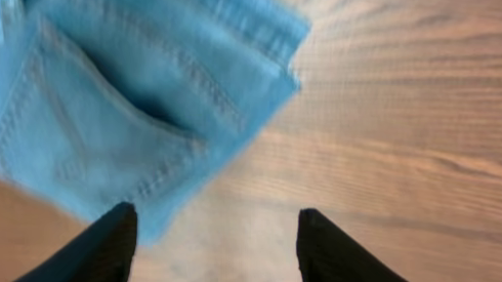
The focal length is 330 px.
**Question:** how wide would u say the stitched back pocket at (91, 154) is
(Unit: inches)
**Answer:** 5.2 in.

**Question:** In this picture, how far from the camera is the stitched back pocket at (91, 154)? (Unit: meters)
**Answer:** 0.258 m.

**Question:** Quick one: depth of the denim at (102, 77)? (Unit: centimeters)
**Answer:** 24.1 cm.

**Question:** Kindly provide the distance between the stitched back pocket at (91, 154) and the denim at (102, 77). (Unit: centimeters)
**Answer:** 6.3 cm.

